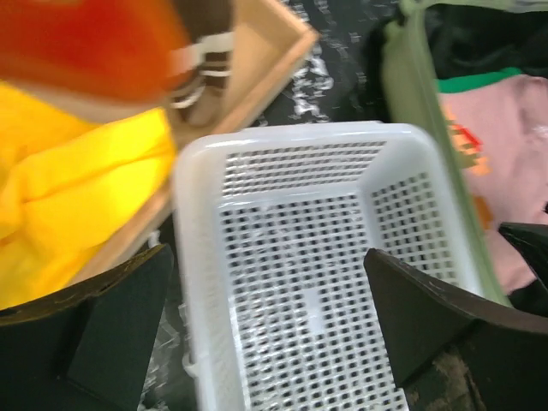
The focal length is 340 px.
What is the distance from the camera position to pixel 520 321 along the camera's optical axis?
6.9cm

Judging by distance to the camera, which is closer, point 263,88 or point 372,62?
point 263,88

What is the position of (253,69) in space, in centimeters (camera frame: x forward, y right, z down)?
(41.0, -2.6, -17.1)

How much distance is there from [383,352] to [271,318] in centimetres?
13.6

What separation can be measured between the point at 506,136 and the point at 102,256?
460 millimetres

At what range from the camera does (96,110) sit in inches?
12.74

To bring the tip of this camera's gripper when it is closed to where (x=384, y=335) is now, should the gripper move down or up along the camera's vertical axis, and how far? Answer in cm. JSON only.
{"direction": "down", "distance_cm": 2.8}

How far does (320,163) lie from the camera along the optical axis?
350mm

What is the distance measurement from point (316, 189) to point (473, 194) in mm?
167

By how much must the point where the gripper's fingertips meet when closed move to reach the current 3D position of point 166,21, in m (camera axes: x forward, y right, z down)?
(0.085, -0.075, -0.152)

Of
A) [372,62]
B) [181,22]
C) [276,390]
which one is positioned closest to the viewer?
[181,22]

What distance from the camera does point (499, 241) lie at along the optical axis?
1.131 ft

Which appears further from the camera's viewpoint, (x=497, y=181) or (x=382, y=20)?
(x=382, y=20)

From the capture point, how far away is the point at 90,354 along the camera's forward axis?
80 millimetres

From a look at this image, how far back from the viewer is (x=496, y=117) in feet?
1.33

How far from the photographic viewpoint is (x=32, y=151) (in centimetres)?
29.9

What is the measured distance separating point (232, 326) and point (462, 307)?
0.978 feet

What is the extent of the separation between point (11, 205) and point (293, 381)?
0.990 feet

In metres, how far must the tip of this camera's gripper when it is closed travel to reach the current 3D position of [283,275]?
0.23

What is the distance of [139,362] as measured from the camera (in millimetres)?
110

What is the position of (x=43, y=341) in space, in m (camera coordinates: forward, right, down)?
(0.063, -0.044, 0.025)

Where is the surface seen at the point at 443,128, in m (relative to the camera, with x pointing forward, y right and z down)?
(0.341, 0.173, -0.083)

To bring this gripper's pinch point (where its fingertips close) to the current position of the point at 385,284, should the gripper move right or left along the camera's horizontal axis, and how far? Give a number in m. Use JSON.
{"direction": "right", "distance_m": 0.043}

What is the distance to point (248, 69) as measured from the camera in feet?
1.34

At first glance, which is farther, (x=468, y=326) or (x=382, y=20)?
(x=382, y=20)

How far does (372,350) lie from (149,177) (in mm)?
307

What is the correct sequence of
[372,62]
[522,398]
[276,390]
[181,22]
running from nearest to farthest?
[522,398]
[181,22]
[276,390]
[372,62]
